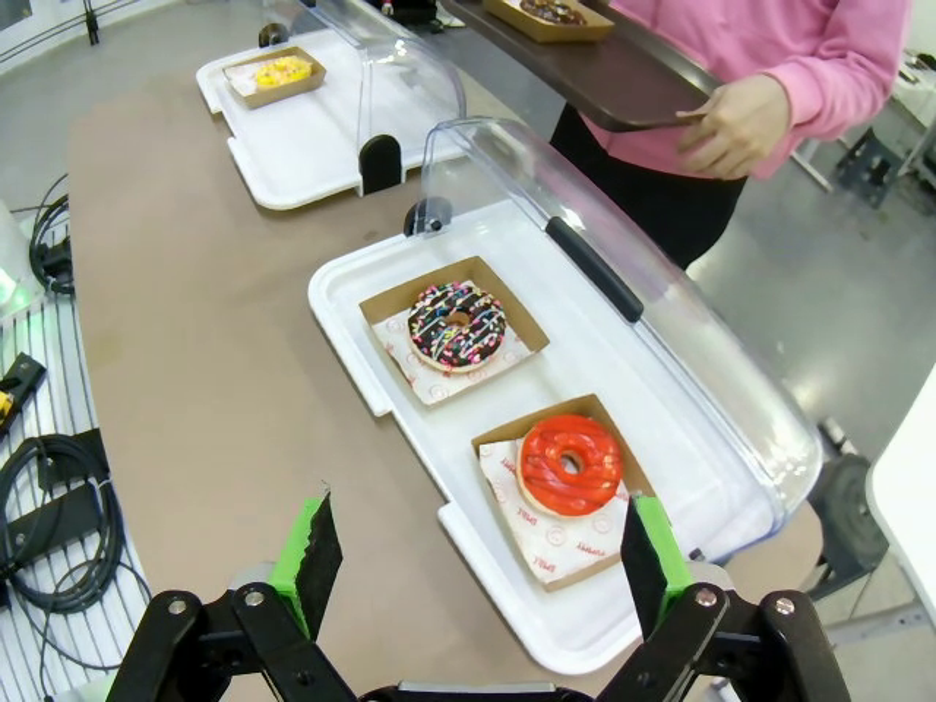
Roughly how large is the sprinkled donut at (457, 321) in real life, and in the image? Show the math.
Physical size ~ 9.1 cm
Opposite edges: (408, 327), (505, 327)
Size in pixels = 505 - 408 = 97 px
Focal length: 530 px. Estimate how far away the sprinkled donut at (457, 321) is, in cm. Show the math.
Distance = focal length * physical size / size in pixels = 530 * 9.1 / 97 = 49.7 cm
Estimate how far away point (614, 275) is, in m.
0.328
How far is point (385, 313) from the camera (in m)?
0.519
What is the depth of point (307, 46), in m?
0.813
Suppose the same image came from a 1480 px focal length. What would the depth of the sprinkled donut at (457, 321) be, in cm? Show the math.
Distance = focal length * physical size / size in pixels = 1480 * 9.1 / 97 = 138.8 cm
